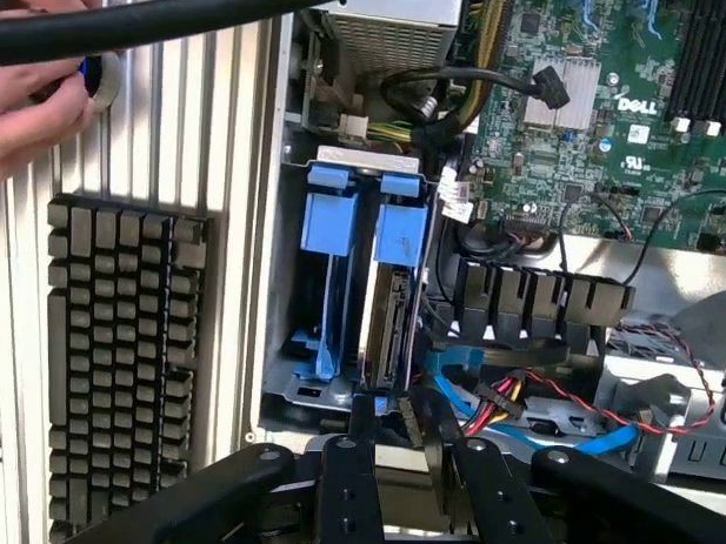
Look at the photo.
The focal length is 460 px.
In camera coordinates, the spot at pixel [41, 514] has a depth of 17.1 in.
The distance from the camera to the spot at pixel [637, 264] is 12.6 in.
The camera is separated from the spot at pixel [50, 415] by 15.1 in.
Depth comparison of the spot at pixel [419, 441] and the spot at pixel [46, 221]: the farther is the spot at pixel [46, 221].
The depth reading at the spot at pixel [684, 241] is 13.1 in.
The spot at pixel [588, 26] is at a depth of 12.1 in.
